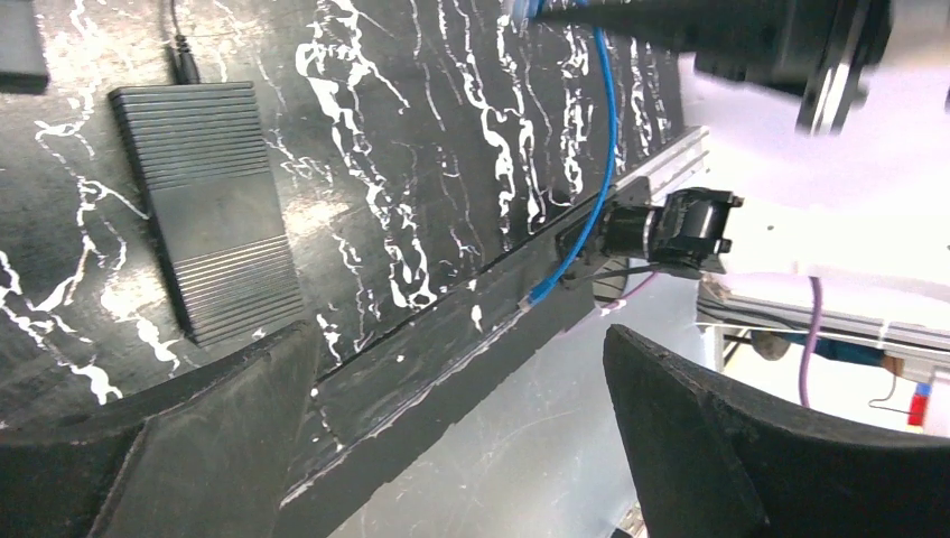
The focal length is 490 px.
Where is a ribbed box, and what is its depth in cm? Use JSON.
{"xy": [207, 213], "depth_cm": 26.6}
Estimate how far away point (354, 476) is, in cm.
38.8
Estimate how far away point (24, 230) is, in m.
0.233
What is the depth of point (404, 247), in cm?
39.2
